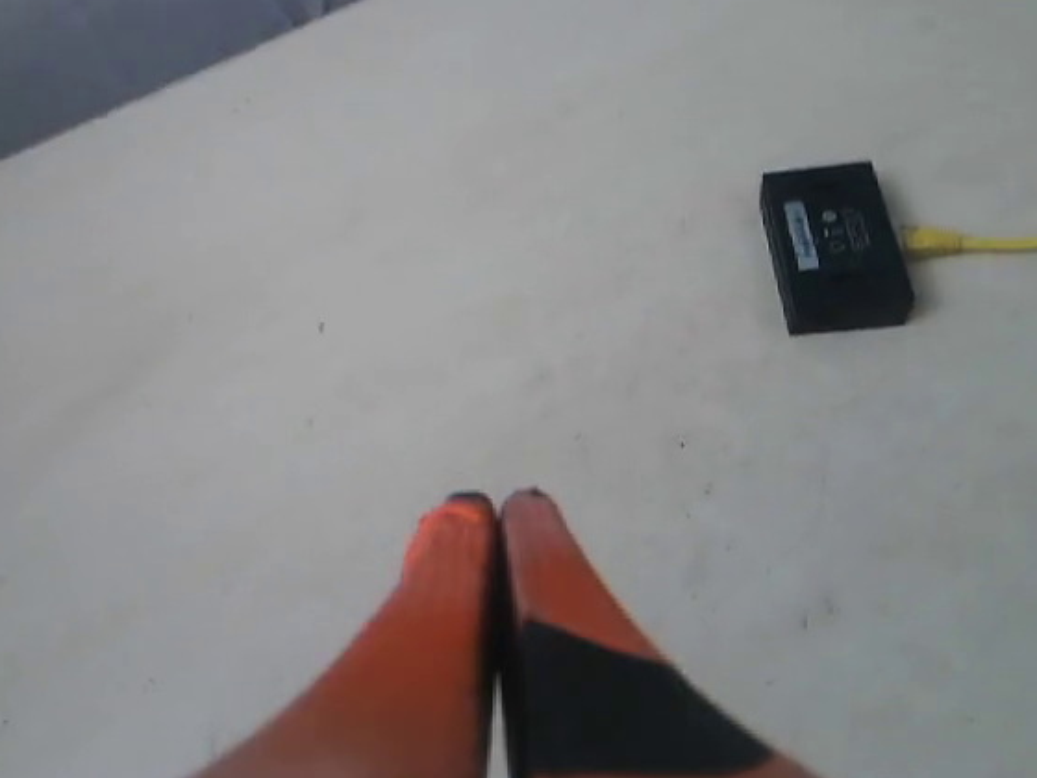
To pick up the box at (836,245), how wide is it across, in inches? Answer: Approximately 2.2 inches
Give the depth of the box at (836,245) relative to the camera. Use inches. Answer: Approximately 17.1 inches
